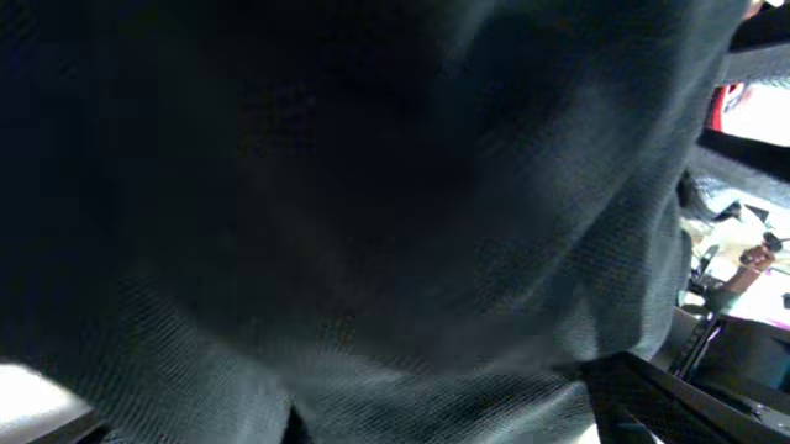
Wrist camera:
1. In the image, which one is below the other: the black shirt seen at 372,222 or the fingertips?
The fingertips.
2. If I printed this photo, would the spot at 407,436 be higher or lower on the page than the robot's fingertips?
Lower.
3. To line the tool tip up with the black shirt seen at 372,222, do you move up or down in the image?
Up.
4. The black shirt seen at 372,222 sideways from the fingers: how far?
Left: 0.003 meters.
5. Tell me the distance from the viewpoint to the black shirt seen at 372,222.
Around 0.067 meters.
